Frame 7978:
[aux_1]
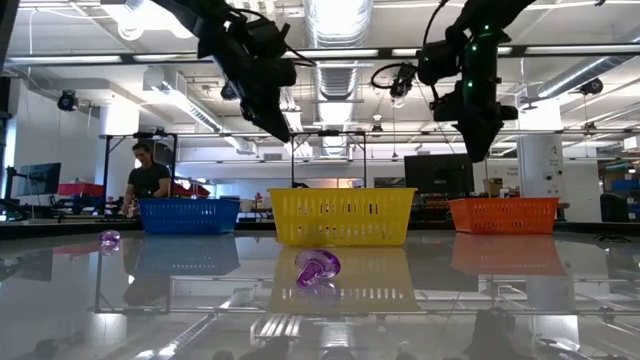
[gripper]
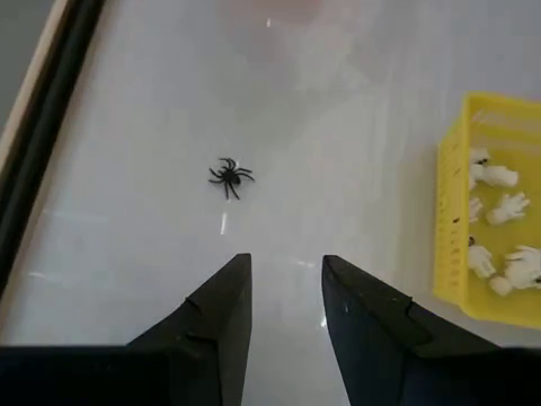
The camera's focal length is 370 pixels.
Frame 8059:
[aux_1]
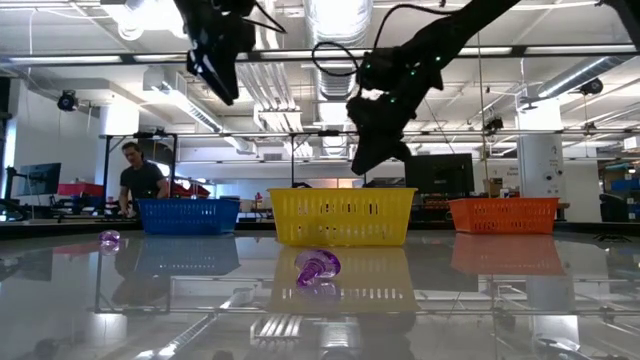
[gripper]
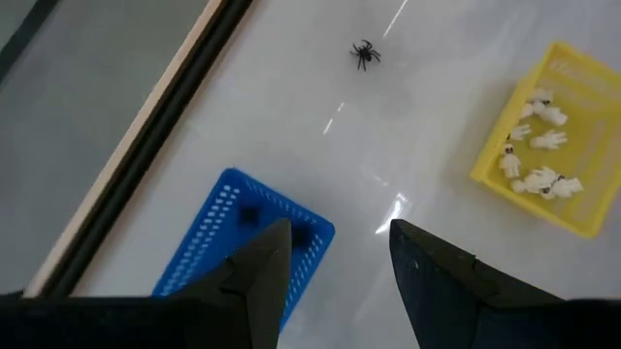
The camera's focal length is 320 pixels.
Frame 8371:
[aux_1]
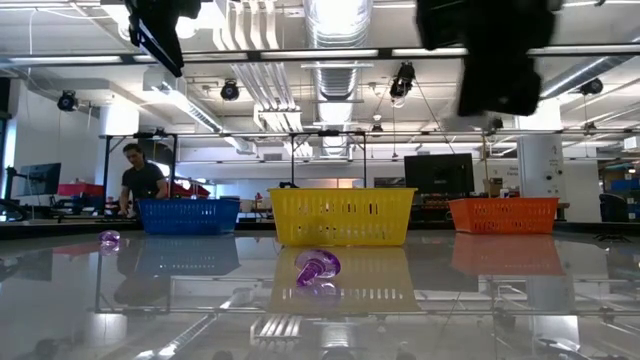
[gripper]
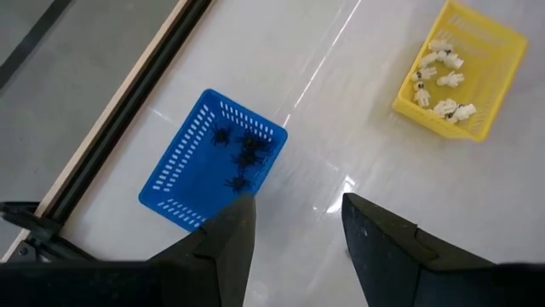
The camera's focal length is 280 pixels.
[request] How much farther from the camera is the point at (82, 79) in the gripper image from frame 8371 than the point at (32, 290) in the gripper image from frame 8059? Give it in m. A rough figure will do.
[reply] 0.93 m
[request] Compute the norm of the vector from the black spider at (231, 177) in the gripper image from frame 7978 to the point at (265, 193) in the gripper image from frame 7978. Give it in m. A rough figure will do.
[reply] 0.03 m
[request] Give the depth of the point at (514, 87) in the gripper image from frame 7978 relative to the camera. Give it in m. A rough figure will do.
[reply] 0.33 m
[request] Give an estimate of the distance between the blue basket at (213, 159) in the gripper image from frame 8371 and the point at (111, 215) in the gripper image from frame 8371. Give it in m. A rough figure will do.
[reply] 0.15 m
